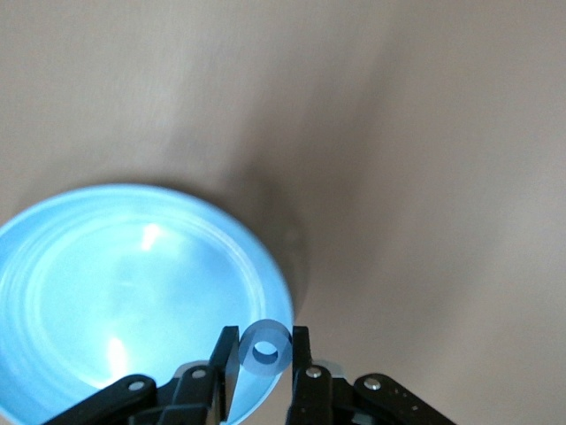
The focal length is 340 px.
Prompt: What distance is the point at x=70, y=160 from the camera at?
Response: ~0.204 m

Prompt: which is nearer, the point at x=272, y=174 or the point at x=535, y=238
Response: The point at x=272, y=174

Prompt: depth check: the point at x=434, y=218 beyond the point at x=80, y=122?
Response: Yes

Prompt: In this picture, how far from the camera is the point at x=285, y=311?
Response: ~0.229 m

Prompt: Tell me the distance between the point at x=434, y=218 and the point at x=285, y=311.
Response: ~0.128 m

